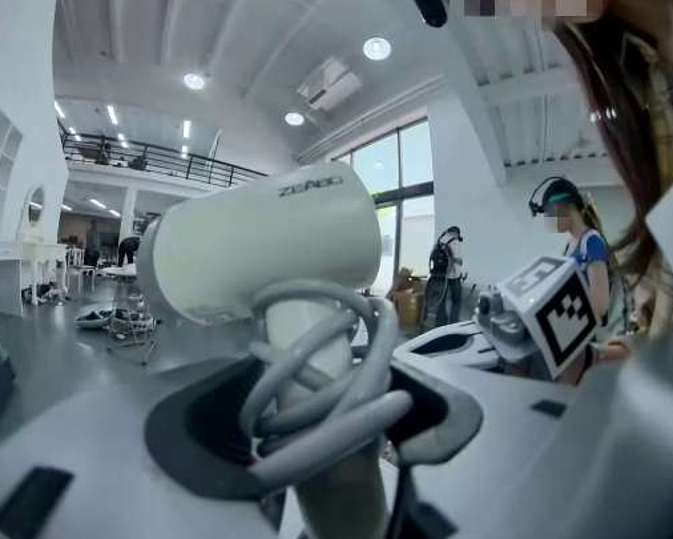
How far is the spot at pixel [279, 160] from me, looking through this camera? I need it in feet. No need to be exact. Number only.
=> 20
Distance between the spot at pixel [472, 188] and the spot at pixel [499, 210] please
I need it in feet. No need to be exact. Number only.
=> 2
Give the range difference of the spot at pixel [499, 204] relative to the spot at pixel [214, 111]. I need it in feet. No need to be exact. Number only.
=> -6
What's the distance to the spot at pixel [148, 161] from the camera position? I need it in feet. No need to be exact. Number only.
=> 12
